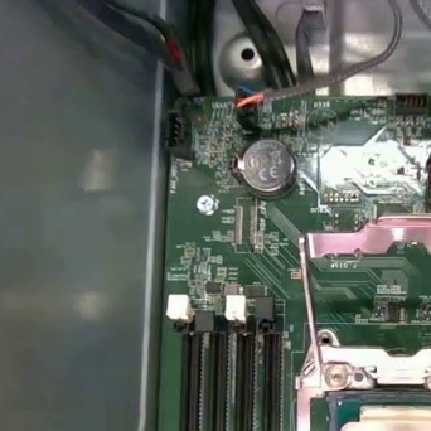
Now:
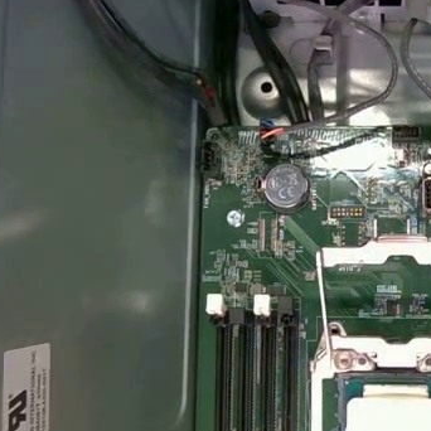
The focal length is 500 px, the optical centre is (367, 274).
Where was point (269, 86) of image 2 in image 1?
[250, 53]
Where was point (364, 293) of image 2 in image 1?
[362, 294]
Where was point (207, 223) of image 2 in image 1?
[173, 211]
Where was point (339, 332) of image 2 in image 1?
[331, 341]
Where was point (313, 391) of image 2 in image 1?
[299, 413]
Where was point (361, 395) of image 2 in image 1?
[357, 418]
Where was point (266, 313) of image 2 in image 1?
[241, 318]
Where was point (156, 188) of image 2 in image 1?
[103, 162]
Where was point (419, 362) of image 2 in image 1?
[427, 378]
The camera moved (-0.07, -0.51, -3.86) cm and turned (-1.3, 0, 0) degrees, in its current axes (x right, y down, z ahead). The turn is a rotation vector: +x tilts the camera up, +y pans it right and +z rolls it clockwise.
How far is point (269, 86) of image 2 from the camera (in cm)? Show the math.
Same point in image 1: (250, 53)
Lens distortion: small
Corrected for the turn = (250, 53) rotated by (1.3, 0, 0) degrees = (249, 39)
Disparity in y = 39 - 86 = -47 px
Pixels from centre = 39 - 274 = -235 px
Depth = (focal length · move down - pixels from centre · move ahead) / disparity = (500 · (-0.51) - (-235) · (-3.86)) / (-47) = (-255 - 907.1) / (-47) = -1162.1 / (-47) = 24.7 cm
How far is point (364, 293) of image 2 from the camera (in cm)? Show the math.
Same point in image 1: (362, 294)
Lens distortion: small
Corrected for the turn = (362, 294) rotated by (1.3, 0, 0) degrees = (362, 283)
Disparity in y = 283 - 293 = -10 px
Pixels from centre = 283 - 274 = 9 px
Depth = (focal length · move down - pixels from centre · move ahead) / disparity = (500 · (-0.51) - 9 · (-3.86)) / (-10) = (-255 - (-34.74)) / (-10) = -220.26 / (-10) = 22.0 cm
